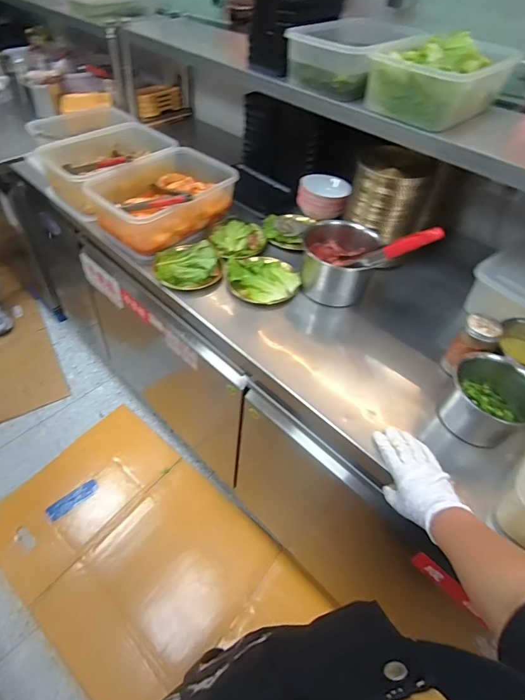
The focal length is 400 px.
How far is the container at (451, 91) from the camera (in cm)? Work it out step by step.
Edges: (369, 61), (520, 61)
Real span ≈ 32.7 cm
Apparent span = 520 - 369 = 151 px
Depth = focal length × real span / apparent span = 400 × 32.7 / 151 = 86.6 cm
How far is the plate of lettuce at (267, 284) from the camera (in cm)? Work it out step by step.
Edges: (225, 281), (301, 281)
Real span ≈ 17.6 cm
Apparent span = 301 - 225 = 76 px
Depth = focal length × real span / apparent span = 400 × 17.6 / 76 = 92.6 cm
